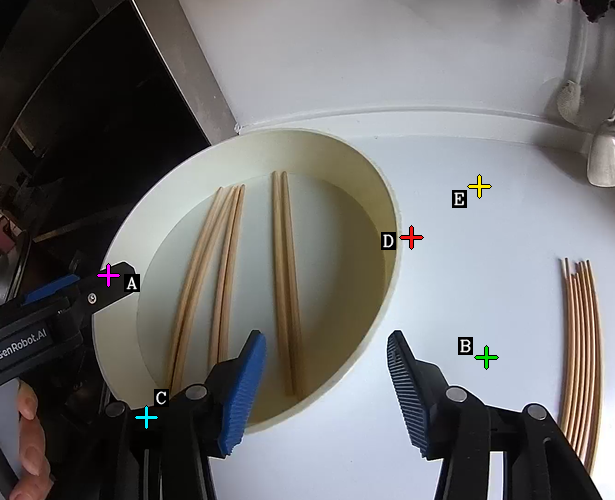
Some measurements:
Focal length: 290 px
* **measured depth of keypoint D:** 260 millimetres
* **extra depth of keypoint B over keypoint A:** 57 millimetres
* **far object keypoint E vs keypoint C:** keypoint E
